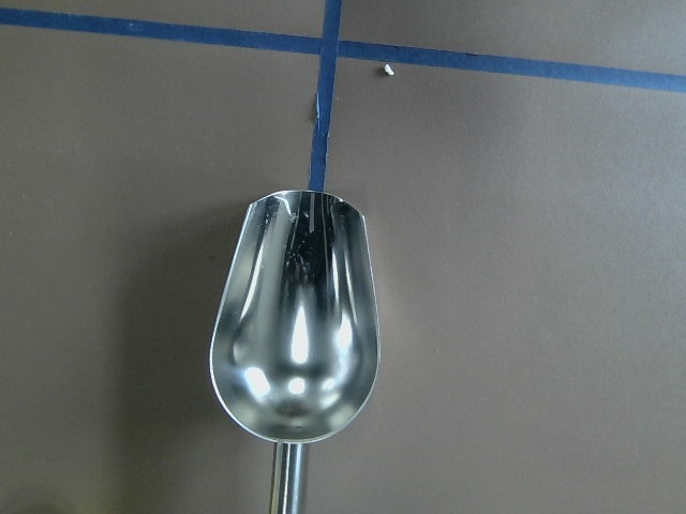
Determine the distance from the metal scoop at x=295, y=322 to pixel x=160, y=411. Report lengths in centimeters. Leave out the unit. 11.7
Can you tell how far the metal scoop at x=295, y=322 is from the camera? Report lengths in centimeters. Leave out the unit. 29.8
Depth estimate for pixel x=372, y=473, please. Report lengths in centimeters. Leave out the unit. 33.5
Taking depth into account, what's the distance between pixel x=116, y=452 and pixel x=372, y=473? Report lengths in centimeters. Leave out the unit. 17.3
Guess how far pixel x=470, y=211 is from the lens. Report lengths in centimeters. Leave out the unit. 32.0
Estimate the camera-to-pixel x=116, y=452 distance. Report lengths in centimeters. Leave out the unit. 33.2
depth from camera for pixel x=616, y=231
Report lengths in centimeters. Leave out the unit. 32.2
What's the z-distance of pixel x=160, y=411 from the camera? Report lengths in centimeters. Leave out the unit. 33.0
